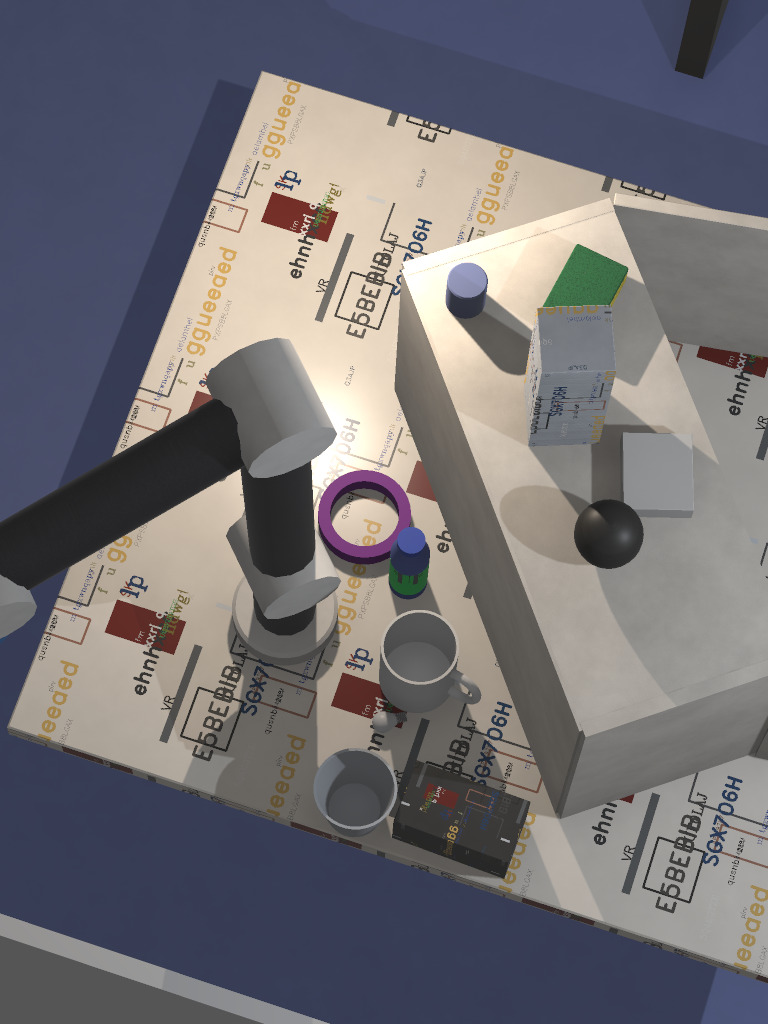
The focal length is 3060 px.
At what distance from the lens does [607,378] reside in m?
2.906

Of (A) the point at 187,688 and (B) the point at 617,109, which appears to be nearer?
(A) the point at 187,688

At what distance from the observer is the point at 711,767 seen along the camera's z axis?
129.55 inches

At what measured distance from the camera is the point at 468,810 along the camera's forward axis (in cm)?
319.5

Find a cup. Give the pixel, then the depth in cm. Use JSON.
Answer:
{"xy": [355, 791], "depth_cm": 327.1}

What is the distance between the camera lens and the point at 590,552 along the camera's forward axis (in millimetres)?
2979

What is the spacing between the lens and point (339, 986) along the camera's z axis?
151.81 inches

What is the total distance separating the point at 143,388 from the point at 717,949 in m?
0.887

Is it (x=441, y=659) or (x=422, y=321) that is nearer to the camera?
(x=422, y=321)

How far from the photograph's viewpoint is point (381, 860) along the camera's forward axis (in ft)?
12.835

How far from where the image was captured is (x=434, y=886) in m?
3.902

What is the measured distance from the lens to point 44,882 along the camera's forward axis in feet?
12.774

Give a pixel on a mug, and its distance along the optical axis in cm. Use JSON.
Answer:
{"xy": [422, 663], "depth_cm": 332.1}

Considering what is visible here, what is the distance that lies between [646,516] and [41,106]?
1.541 metres

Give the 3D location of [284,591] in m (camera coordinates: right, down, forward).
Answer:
(-0.101, 0.081, 3.105)

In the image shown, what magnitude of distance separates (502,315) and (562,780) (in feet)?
1.585

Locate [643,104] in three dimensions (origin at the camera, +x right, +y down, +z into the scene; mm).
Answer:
(364, -571, 4287)

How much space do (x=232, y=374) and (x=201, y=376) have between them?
2.329 ft
